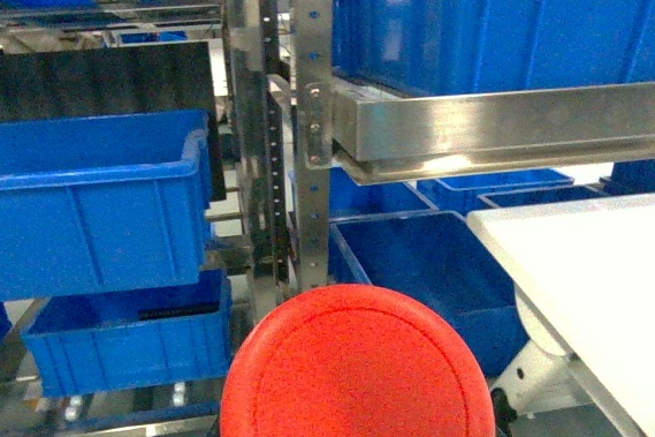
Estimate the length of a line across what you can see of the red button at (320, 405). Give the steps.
Actual span ≈ 4.0 cm
Edge pixels: (221, 405), (492, 405)
Span in the image = 492 - 221 = 271 px
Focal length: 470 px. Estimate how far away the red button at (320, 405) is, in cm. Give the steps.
Depth = focal length · actual span / span in the image = 470 · 4.0 / 271 = 6.9 cm
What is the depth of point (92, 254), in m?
0.575
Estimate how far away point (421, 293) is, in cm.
116.4
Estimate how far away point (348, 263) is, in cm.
100.3
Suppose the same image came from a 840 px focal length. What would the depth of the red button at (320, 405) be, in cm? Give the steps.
Depth = focal length · actual span / span in the image = 840 · 4.0 / 271 = 12.4 cm
